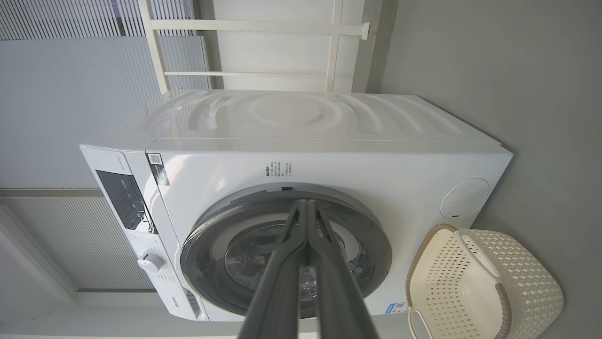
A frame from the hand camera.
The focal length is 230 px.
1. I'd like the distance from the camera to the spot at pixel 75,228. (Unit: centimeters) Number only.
132.3
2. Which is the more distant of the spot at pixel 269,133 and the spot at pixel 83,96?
spot at pixel 83,96
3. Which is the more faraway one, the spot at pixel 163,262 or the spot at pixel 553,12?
spot at pixel 163,262
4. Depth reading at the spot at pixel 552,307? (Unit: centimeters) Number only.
31.3
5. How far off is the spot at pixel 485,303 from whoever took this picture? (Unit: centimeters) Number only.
51.3
